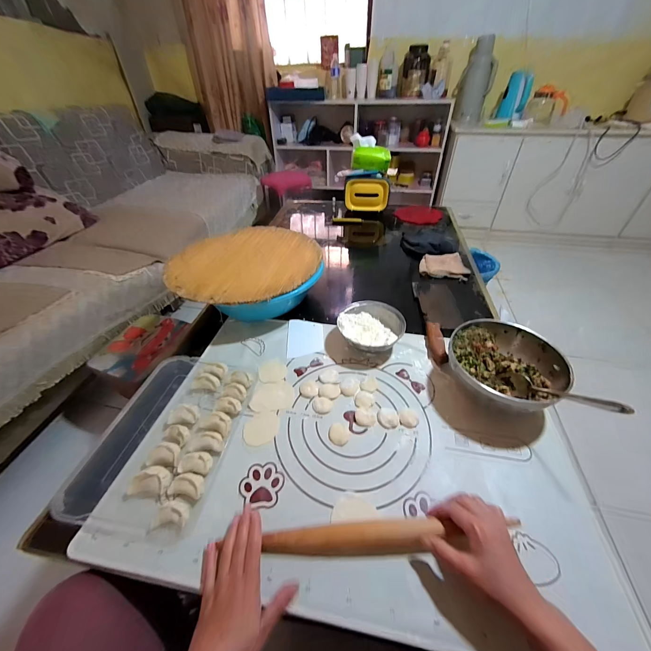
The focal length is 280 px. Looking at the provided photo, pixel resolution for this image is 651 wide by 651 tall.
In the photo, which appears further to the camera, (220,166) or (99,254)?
(220,166)

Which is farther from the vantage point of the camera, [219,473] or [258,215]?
[258,215]

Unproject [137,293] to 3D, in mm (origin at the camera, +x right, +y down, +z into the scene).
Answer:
(-768, -132, 1169)

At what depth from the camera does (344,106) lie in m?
2.326

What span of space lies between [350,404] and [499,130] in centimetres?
255.4

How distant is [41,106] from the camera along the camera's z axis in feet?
5.440

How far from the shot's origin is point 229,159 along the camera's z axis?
208.7 centimetres

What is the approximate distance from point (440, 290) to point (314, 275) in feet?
1.289

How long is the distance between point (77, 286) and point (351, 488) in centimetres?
116.3

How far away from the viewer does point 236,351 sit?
0.679 meters

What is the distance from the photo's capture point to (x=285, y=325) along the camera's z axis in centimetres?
73.6

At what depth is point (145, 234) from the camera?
134.0 cm

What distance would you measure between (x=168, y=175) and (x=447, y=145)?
2.252m

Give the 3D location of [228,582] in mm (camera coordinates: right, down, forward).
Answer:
(-115, 307, 338)

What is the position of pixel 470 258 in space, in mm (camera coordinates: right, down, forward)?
(519, -237, 995)

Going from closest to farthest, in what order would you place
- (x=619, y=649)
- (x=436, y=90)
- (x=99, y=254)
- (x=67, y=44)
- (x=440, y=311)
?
(x=619, y=649), (x=440, y=311), (x=99, y=254), (x=67, y=44), (x=436, y=90)

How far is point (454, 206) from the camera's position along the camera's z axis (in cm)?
239.3

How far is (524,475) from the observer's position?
439mm

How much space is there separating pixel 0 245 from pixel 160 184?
1.146 m

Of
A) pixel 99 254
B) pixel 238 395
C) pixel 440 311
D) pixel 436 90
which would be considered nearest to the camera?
pixel 238 395

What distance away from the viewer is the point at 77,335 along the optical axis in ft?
3.165

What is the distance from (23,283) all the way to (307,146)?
221.0cm
